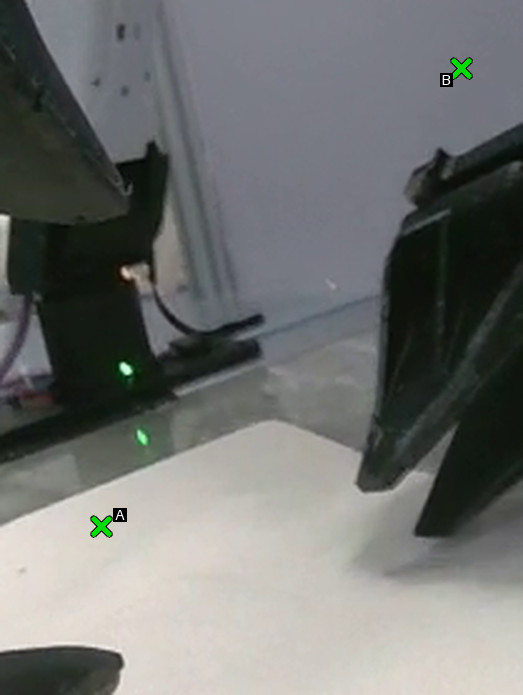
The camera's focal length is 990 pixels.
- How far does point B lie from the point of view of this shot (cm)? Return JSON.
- {"answer_cm": 71.2}
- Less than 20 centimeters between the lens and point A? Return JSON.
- {"answer": false}
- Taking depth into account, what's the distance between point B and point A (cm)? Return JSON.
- {"answer_cm": 47.2}
